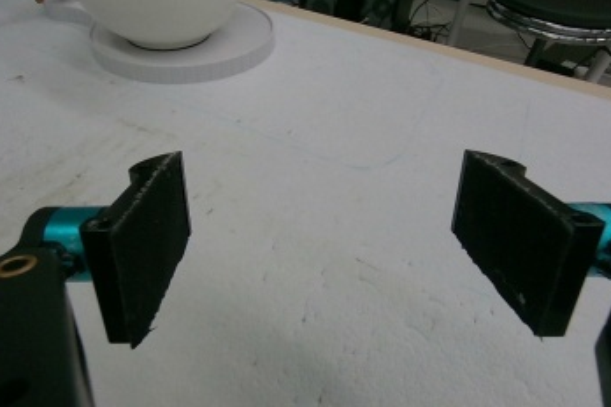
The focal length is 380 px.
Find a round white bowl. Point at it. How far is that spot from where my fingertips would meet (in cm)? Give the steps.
Where the fingertips would meet: at (321, 218), depth: about 11.2 cm
Round white bowl: at (164, 16), depth: about 28.0 cm
Ahead = object depth - fingertip depth = 28.0 - 11.2 = 16.8 cm
Right of the fingertips: about -10.2 cm
Down from the fingertips: about -13.9 cm
Total distance = sqrt(ahead^2 + right^2 + down^2) = sqrt(16.8^2 + (-10.2)^2 + (-13.9)^2) = 24.1 cm
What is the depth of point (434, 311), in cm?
17.2
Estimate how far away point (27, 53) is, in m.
0.33
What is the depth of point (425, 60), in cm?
35.5
